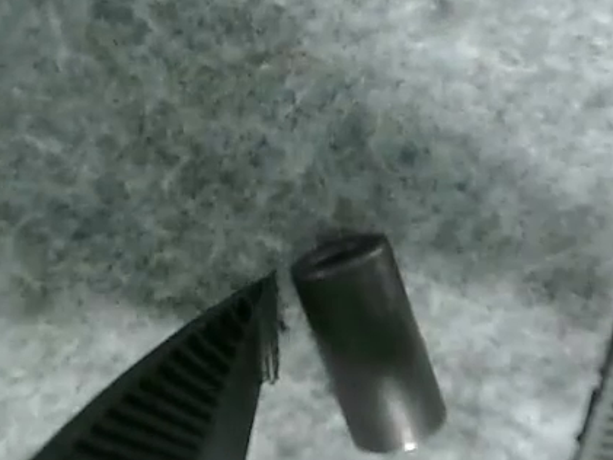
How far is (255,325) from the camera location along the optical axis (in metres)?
0.113

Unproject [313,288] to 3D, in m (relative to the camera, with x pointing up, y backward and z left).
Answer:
(-0.010, -0.108, -0.001)

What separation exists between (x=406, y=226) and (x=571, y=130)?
0.036 metres

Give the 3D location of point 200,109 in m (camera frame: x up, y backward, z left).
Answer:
(0.021, -0.114, 0.019)

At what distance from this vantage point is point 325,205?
0.118 metres

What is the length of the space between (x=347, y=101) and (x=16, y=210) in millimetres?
61

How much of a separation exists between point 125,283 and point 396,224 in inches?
1.95

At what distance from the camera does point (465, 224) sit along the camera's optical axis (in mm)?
121

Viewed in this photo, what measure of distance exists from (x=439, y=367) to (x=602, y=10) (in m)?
0.072

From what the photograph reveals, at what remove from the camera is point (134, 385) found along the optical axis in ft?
0.324

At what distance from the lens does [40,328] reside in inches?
4.53

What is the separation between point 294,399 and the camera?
12.1cm

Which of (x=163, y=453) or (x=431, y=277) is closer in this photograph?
(x=163, y=453)

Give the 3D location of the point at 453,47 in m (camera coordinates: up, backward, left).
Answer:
(0.033, -0.118, -0.027)

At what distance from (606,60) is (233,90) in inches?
2.72

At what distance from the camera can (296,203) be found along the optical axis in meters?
0.118

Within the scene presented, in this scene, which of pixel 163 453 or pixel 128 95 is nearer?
pixel 163 453

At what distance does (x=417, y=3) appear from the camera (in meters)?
0.117

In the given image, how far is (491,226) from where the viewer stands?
4.80 inches

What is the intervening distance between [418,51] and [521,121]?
0.023 metres
